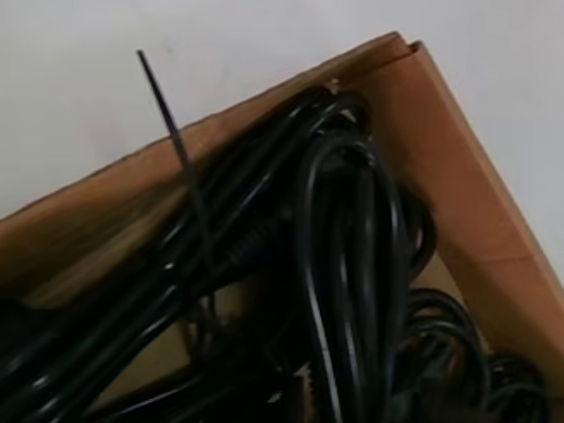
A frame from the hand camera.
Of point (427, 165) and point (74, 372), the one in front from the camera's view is point (74, 372).
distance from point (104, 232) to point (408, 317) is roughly thirteen centimetres
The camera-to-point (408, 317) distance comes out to twenty-nine centimetres.
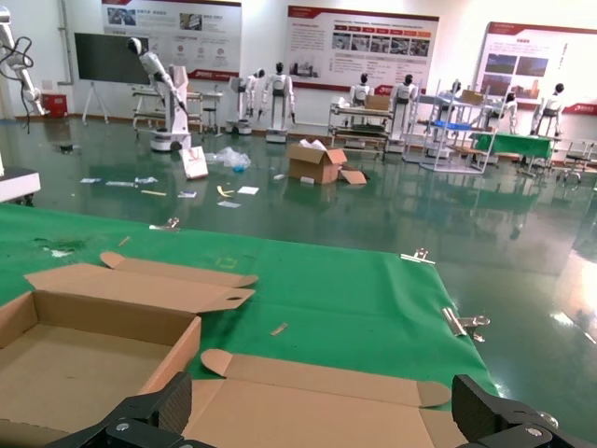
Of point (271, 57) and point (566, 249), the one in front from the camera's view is point (566, 249).
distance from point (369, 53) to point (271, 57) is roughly one hundred seventy-two centimetres
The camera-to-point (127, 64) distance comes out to six hundred fifty-six centimetres.
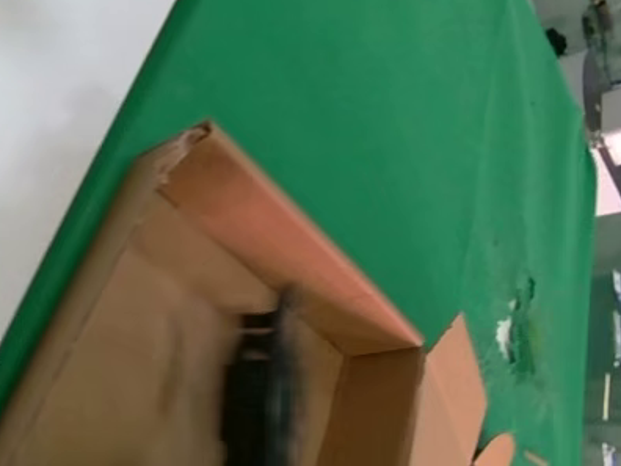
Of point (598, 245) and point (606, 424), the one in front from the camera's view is point (606, 424).
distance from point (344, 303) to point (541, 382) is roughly thirty-six centimetres
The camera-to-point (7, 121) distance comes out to twenty-two centimetres.
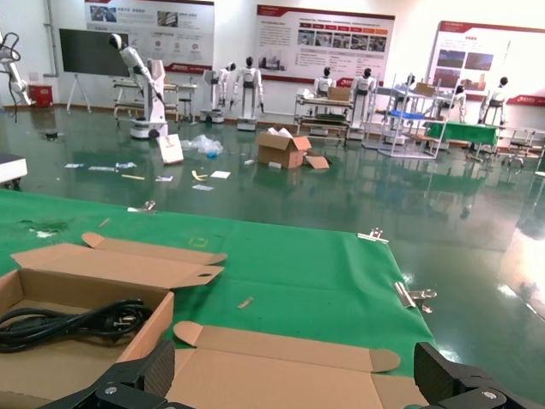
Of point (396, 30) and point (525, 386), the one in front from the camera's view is point (525, 386).
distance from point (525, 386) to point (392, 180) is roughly three hundred sixteen centimetres
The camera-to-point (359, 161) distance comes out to five hundred twenty-two centimetres.
